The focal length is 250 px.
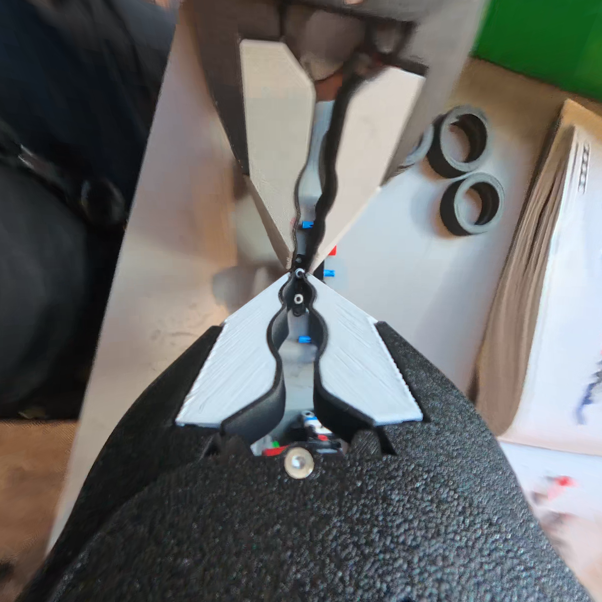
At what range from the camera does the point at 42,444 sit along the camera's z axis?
78.8 centimetres

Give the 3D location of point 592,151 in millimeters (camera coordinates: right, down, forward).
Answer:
(212, -109, 184)

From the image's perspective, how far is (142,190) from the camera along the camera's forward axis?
156 mm

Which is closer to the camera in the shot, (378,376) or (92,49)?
(378,376)

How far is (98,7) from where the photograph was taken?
239 millimetres

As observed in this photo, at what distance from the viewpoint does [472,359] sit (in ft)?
0.701

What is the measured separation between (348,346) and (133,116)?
0.310m

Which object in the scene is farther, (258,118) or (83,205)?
(83,205)

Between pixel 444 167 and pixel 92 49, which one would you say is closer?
pixel 444 167

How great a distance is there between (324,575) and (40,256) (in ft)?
0.657

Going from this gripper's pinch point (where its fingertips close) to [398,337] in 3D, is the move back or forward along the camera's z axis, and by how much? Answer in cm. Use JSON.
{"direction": "back", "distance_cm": 6.3}

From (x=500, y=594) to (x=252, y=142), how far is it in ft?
0.430

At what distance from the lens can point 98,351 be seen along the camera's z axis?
0.541 feet

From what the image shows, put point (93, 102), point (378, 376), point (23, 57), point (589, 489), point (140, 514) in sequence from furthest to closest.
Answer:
1. point (589, 489)
2. point (93, 102)
3. point (23, 57)
4. point (378, 376)
5. point (140, 514)

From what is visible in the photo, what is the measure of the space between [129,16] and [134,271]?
0.274m

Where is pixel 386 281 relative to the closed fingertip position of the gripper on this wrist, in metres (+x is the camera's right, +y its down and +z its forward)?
(0.065, -0.001, 0.039)

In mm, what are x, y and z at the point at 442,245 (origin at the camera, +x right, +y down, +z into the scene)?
(110, -43, 195)

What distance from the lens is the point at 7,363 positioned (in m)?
0.151

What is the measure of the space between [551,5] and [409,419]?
8.96 inches

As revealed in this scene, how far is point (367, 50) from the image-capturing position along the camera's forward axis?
0.309 ft

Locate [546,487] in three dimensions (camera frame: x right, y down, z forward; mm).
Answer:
(195, 148, 201)

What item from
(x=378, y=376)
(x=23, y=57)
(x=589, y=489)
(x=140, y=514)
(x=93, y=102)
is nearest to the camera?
(x=140, y=514)

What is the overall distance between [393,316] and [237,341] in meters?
0.144

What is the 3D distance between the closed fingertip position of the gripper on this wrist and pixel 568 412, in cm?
22.1

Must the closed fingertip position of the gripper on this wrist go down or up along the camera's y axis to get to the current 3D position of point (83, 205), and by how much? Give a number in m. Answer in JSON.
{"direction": "up", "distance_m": 0.047}

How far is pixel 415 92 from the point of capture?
94 millimetres

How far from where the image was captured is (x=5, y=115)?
12.7 cm
